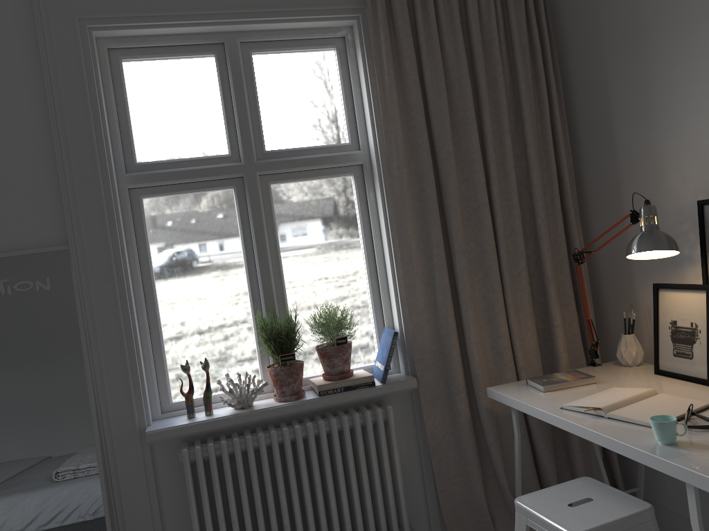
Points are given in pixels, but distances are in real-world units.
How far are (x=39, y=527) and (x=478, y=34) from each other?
2.56 m

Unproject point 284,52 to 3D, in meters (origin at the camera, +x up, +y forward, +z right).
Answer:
(0.91, 2.64, -0.30)

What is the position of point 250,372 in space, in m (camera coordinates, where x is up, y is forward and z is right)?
(-0.46, 2.58, -0.44)

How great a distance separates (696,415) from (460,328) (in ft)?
3.35

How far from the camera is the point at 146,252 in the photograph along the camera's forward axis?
96.9 inches

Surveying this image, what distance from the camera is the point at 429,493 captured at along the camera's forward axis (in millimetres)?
2629

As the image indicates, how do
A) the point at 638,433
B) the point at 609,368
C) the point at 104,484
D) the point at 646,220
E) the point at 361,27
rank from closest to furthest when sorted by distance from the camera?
the point at 638,433, the point at 646,220, the point at 104,484, the point at 609,368, the point at 361,27

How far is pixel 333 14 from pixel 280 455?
5.99ft

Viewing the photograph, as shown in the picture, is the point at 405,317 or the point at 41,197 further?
the point at 405,317

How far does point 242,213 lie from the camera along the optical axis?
2559 millimetres

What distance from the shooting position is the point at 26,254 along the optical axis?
2245 millimetres

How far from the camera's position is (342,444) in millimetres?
2504

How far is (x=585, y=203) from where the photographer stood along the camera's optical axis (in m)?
2.74

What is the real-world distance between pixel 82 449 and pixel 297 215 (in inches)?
48.3

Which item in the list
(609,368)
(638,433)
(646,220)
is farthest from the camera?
(609,368)

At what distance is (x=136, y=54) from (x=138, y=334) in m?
1.12

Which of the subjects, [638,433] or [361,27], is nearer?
[638,433]

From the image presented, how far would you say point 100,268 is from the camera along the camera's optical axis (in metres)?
2.31

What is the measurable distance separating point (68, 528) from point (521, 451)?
69.9 inches

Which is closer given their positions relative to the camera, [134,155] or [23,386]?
[23,386]

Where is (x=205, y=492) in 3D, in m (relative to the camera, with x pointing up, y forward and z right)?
(-0.86, 2.29, -0.56)

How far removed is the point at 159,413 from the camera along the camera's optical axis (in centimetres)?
244

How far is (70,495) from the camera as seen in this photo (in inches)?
87.2
